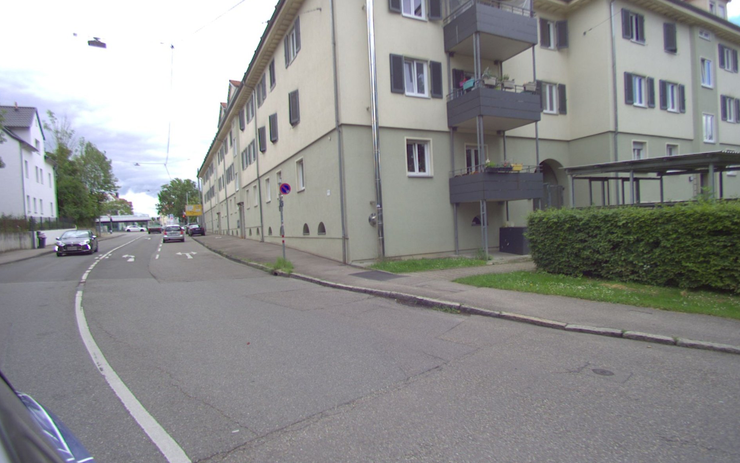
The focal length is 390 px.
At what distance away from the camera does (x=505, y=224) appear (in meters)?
16.0

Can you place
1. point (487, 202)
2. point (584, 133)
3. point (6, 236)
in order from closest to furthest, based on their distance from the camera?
point (487, 202) → point (584, 133) → point (6, 236)

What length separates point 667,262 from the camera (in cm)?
825

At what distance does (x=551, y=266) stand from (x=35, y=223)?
38332 mm

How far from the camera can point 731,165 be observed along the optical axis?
11.5 metres

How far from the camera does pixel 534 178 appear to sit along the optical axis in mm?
15205

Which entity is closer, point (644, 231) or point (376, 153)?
point (644, 231)

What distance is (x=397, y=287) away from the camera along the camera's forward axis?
955cm

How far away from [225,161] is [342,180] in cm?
2991

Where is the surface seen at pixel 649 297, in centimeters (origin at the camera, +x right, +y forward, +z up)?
(520, 739, -120)

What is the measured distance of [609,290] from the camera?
8055mm

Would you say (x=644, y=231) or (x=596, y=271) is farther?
(x=596, y=271)

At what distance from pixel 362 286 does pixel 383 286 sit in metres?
0.62

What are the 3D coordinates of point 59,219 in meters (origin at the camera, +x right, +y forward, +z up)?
(-34.75, 43.44, 1.26)

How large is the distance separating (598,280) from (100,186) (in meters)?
58.3

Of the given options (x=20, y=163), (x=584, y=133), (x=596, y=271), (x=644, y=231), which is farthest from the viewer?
(x=20, y=163)

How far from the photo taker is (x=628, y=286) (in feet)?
27.5

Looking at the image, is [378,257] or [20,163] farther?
[20,163]

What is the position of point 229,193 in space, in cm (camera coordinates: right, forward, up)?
(-1366, 3797, 363)

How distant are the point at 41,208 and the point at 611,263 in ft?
153

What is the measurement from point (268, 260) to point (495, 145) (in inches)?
429

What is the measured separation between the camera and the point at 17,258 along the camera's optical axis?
72.4 feet

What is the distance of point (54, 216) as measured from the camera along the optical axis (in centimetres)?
4100
